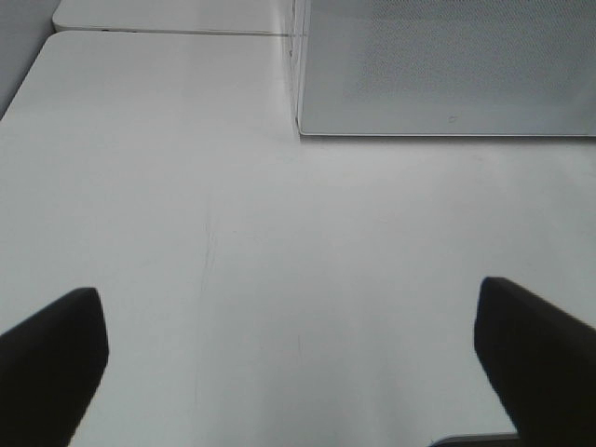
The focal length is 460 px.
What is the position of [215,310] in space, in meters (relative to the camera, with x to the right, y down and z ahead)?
(-0.071, 0.095, 0.408)

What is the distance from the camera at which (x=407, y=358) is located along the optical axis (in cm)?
38.5

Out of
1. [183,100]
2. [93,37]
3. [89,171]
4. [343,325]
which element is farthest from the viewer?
[93,37]

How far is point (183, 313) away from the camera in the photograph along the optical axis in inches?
15.95

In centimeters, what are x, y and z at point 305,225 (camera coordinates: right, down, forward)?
(1.0, 2.4, 47.5)

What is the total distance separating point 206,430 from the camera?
34.2 centimetres

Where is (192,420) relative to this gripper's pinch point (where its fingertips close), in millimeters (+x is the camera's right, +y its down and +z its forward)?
(-78, 131, 226)

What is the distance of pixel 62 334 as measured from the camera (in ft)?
0.327

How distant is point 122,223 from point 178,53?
324 mm

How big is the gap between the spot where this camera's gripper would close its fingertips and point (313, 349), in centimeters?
28.1

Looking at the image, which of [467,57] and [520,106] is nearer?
[467,57]

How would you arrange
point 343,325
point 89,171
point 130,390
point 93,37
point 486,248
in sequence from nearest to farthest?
point 130,390, point 343,325, point 486,248, point 89,171, point 93,37

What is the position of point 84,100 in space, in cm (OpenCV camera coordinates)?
(-27.5, -13.4, 60.1)

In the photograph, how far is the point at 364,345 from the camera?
0.391 meters

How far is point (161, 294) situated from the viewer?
416 millimetres

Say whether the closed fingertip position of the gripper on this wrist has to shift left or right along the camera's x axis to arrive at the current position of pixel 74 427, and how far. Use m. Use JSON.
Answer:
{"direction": "left", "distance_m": 0.050}

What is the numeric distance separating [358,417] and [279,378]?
0.067 metres

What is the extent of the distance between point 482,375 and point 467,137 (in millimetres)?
306

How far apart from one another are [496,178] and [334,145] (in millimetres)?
190

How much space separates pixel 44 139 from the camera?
1.797 ft

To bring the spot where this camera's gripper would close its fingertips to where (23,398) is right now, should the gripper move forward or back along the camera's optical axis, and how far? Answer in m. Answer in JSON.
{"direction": "back", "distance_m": 0.034}

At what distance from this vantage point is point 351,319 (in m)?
0.406

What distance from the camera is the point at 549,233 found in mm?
480

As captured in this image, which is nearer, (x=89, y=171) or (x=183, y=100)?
(x=89, y=171)

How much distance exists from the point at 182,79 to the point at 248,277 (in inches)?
13.28

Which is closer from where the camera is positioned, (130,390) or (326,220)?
(130,390)

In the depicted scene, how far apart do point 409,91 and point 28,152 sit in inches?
17.30
